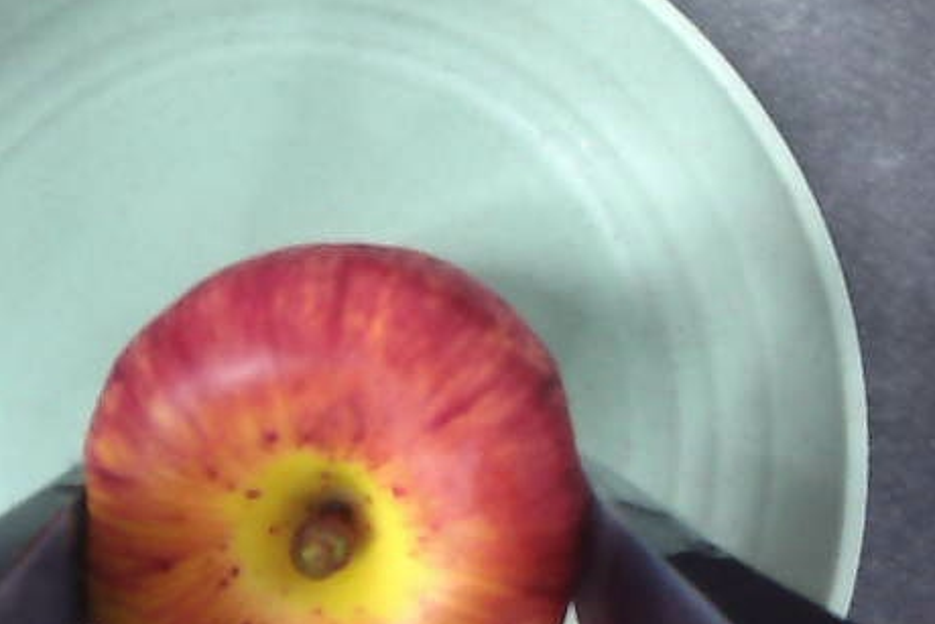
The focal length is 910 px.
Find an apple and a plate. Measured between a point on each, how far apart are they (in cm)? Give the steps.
Apple: at (336, 490), depth ≈ 10.6 cm
Plate: at (202, 70), depth ≈ 19.2 cm
Offset in the image plane ≈ 7.6 cm
Depth offset = 19.2 - 10.6 = 8.6 cm
Total distance = √(offset in the image plane² + depth offset²) = √(7.6² + 8.6²) = 11.5 cm
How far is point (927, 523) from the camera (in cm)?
16.0
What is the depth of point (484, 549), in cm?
10.4
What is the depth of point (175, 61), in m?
0.19
